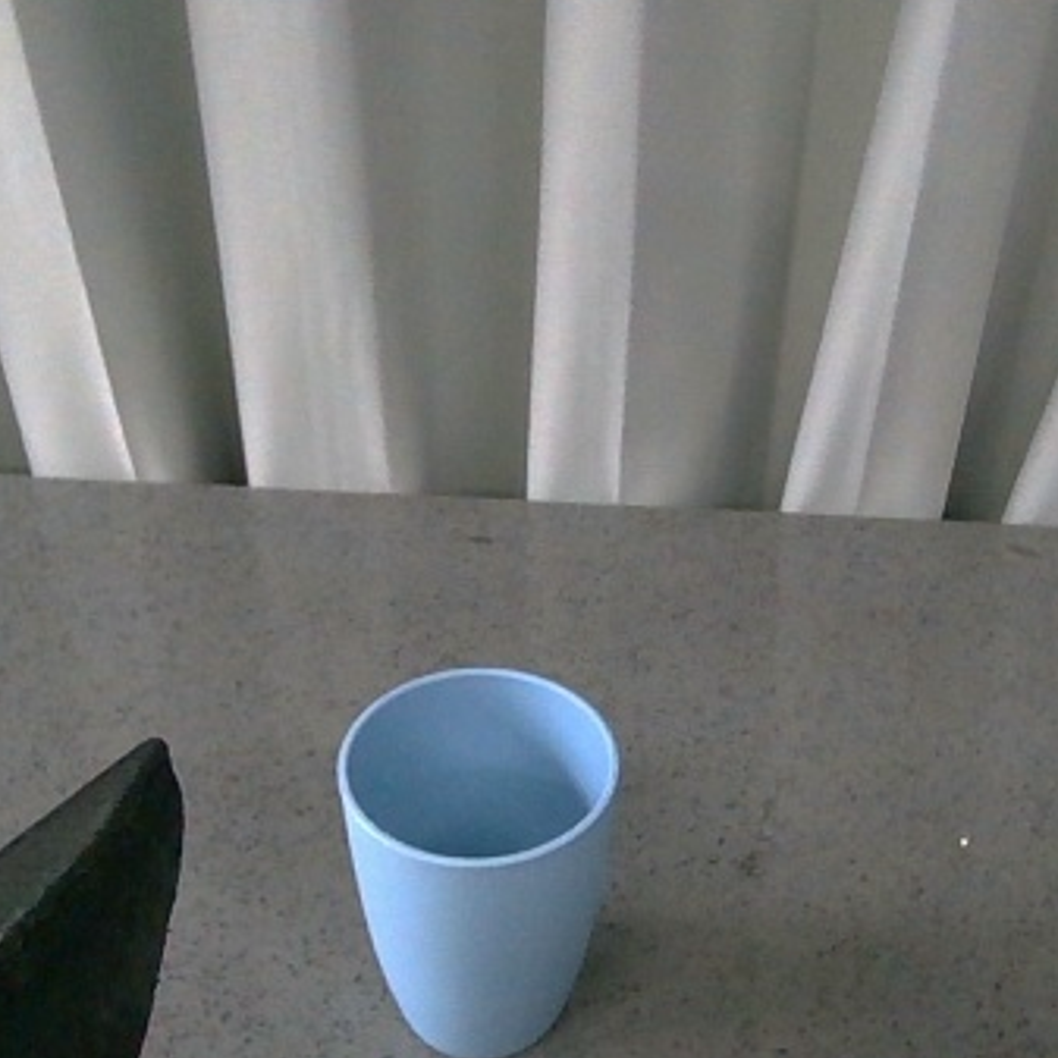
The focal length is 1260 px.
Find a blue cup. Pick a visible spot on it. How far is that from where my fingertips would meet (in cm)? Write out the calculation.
Where the fingertips would meet: pixel (682, 787), depth ≈ 10.2 cm
Blue cup: pixel (472, 770), depth ≈ 40.0 cm
Ahead = object depth - fingertip depth = 40.0 - 10.2 = 29.8 cm
Right of the fingertips ≈ -4.1 cm
Down from the fingertips ≈ 5.7 cm
Straight-line distance = √(ahead² + right² + down²) = √(29.8² + (-4.1)² + 5.7²) = 30.6 cm
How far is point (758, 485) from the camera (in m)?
0.69
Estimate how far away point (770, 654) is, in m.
0.56
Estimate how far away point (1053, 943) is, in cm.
42.6
